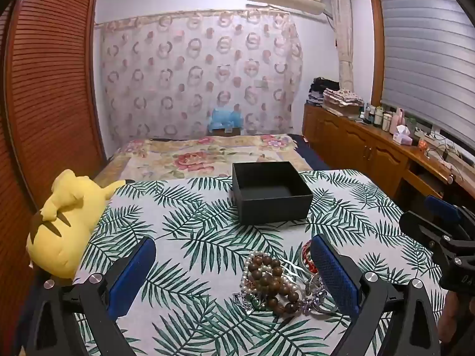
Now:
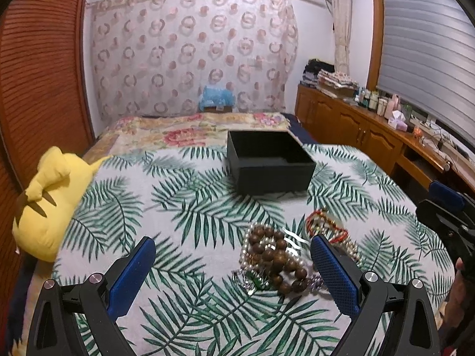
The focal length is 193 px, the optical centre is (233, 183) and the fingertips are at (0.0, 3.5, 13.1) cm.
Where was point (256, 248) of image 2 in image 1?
[255, 274]
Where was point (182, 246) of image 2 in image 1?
[190, 272]
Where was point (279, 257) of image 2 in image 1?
[274, 283]
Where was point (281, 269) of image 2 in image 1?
[277, 293]
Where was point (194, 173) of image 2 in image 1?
[202, 204]
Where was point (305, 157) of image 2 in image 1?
[305, 187]
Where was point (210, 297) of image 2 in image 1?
[213, 315]
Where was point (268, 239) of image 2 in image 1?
[266, 266]
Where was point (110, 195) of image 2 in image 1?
[125, 223]
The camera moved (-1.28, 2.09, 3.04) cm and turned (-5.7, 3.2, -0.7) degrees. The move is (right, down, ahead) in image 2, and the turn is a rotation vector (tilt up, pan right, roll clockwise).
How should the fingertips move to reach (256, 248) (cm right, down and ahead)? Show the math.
Match in image 1: (255, 274)
Lens distortion: small
Without the rotation = (255, 274) rotated by (5.7, -3.2, 0.7) degrees = (243, 251)
Disparity in x = 243 − 256 = -13 px
Pixels from centre = 243 − 233 = 10 px
Depth = (focal length × move right − pixels from centre × move ahead) / disparity = (193 × (-1.28) − 10 × 3.04) / (-13) = (-247.04 − 30.4) / (-13) = -277.44 / (-13) = 21.3 cm
Right of the camera ≈ 2.7 cm
Down from the camera ≈ 7.5 cm
From the fingertips = (right, down, depth) − fingertips = (2.7, 7.5, 21.3) − (0.0, 3.5, 13.1) = (2.7, 4.0, 8.2) cm
Between the fingers? no
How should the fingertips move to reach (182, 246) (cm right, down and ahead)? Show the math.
Match in image 1: (190, 272)
Lens distortion: too large to triangulate
Depth ≈ 22.5 cm
Right of the camera ≈ -6.4 cm
Down from the camera ≈ 7.9 cm
From the fingertips = (right, down, depth) − fingertips = (-6.4, 7.9, 22.5) − (0.0, 3.5, 13.1) = (-6.4, 4.4, 9.4) cm
Between the fingers? no
